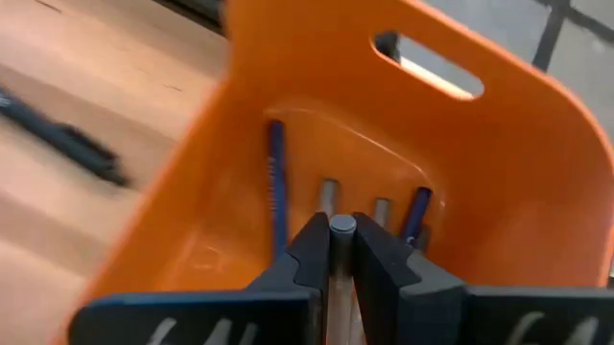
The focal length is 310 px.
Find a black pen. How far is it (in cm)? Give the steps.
Position in the image: (60, 134)
Opposite edges: (55, 148), (70, 125)
Size in the image = √((70 − 55)² + (148 − 125)²) = 27 px
Physical size ≈ 1.3 cm
Distance = focal length × physical size / size in the image = 310 × 1.3 / 27 = 14.9 cm
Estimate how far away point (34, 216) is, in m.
0.145
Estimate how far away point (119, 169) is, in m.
0.155
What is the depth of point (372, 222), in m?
0.095
